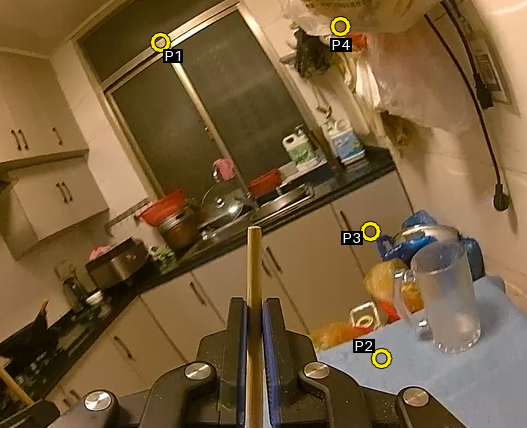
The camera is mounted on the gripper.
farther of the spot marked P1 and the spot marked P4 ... the spot marked P1
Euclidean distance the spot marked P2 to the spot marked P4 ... 0.55 meters
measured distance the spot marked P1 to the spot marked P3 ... 1.77 meters
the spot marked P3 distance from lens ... 1.40 meters
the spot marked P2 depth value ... 0.46 meters
